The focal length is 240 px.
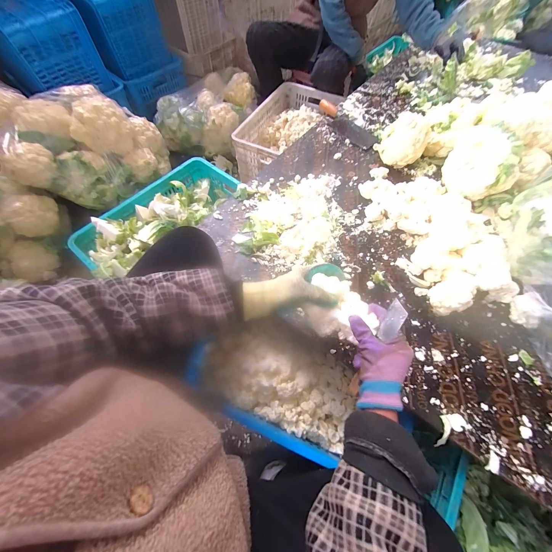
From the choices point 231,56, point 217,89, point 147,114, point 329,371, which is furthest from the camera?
point 231,56

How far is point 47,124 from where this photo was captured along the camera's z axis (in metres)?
0.980

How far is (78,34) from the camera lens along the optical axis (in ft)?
4.017

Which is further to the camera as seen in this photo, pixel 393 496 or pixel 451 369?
pixel 451 369

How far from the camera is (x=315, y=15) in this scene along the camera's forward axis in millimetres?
1117

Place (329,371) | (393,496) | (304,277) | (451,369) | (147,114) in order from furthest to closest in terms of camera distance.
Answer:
(147,114), (329,371), (451,369), (304,277), (393,496)

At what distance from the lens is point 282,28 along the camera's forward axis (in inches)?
42.85

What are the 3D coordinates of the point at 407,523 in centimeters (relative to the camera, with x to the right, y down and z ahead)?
(13.6, 25.5, 25.0)

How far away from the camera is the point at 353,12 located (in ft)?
3.307

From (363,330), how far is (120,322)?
13.37 inches

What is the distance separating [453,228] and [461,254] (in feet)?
0.268

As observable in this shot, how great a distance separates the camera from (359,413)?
12.82 inches

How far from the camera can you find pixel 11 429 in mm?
154

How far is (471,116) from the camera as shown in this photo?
26.77 inches

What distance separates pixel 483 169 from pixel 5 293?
37.97 inches

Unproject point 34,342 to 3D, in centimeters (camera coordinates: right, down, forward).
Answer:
(-21.4, 5.9, 21.4)

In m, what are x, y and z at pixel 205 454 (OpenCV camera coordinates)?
(-0.069, 0.173, 0.235)

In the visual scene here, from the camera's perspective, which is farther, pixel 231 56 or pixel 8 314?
pixel 231 56

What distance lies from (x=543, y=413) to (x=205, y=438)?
624 millimetres

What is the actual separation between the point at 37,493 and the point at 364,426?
0.310 metres

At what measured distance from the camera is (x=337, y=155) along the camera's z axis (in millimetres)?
780

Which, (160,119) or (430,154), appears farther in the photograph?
(160,119)

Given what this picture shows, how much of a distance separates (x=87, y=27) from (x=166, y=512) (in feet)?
6.829
